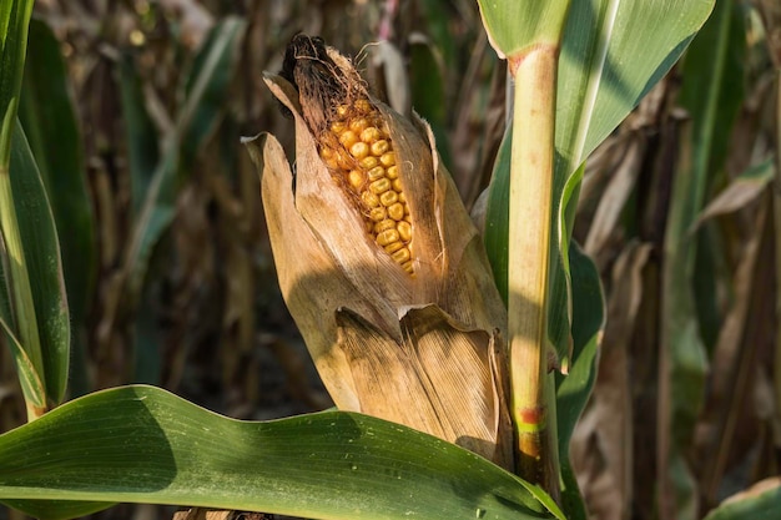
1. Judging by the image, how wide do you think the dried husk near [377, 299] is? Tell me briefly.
About 9.1 cm across.
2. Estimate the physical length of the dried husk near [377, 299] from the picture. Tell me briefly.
Maybe 21.0 cm.
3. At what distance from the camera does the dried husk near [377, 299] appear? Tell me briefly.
61.9 cm from the camera.
